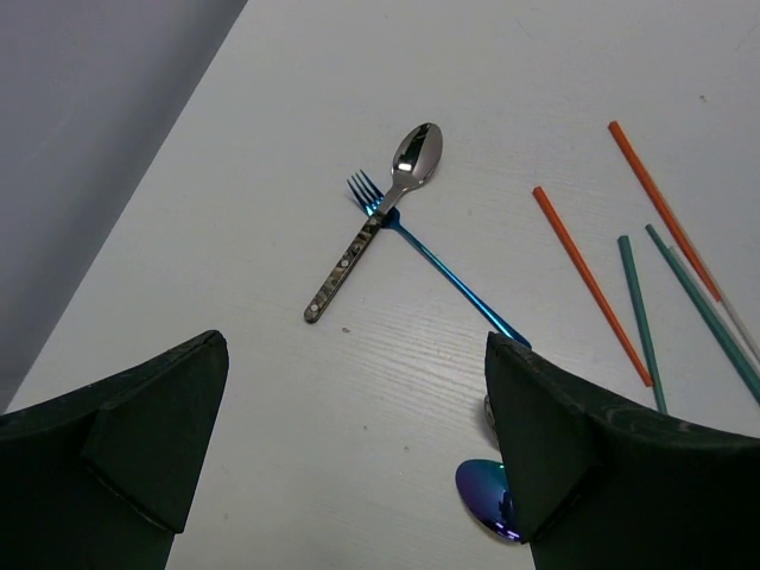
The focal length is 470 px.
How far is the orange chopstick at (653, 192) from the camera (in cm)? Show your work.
Physical size ≈ 18.7 cm
Edge pixels: (610, 122), (719, 300)
Size in the image = √((719 - 610)² + (300 - 122)²) = 209 px
Depth = focal length · physical size / size in the image = 470 · 18.7 / 209 = 42.1 cm
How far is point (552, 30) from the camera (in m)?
0.494
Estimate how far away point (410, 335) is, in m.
0.381
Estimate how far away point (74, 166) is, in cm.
43.8
